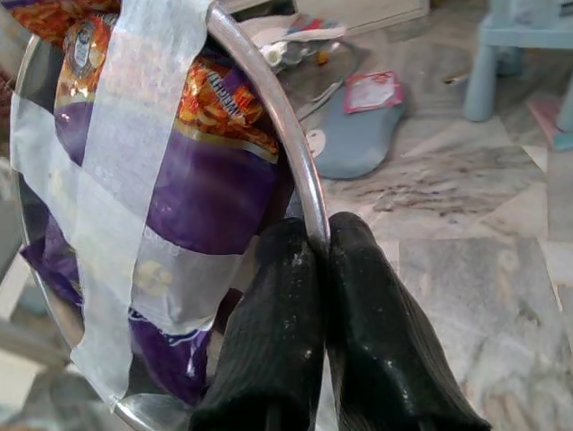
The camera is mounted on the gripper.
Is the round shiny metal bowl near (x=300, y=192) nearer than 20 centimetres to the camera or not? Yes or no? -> Yes.
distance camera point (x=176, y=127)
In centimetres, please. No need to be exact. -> 10 centimetres.
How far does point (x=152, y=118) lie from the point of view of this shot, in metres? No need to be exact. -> 0.10 metres.
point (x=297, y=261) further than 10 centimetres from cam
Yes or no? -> No.
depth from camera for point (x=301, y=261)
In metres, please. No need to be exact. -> 0.07 metres.
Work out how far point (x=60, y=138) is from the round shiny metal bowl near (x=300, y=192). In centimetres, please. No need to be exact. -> 10 centimetres.
